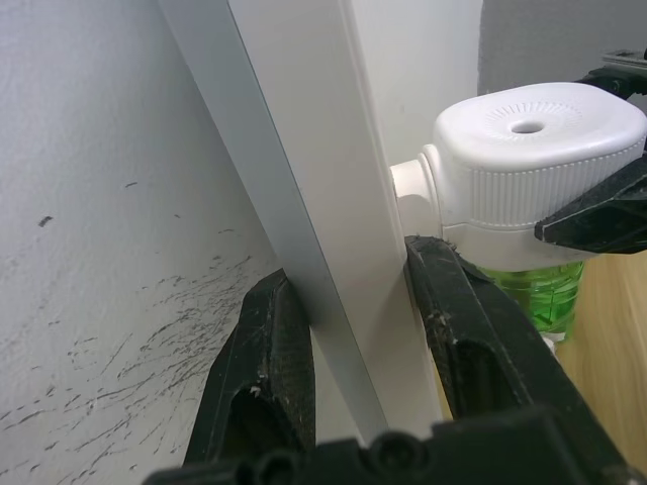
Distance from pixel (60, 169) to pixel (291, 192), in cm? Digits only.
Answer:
7.2
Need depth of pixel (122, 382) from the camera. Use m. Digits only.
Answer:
0.130
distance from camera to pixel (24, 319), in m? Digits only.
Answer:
0.104
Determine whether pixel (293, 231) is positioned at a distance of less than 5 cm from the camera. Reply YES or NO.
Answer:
NO.
